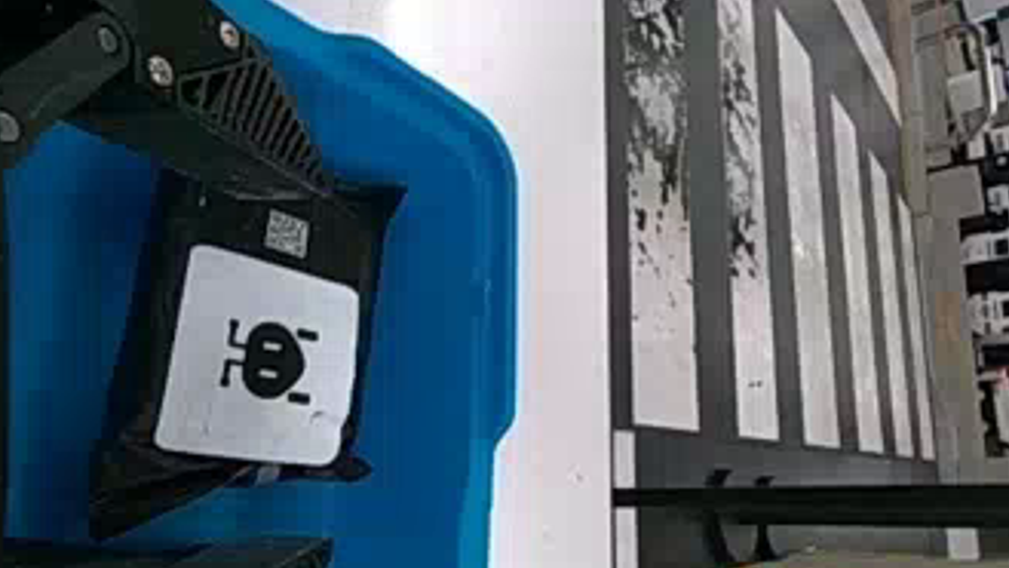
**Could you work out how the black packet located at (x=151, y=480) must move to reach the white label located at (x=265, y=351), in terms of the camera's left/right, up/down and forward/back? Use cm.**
2.4 cm to the right, 3.8 cm up, 2.2 cm forward

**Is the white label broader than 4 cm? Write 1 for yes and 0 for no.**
1

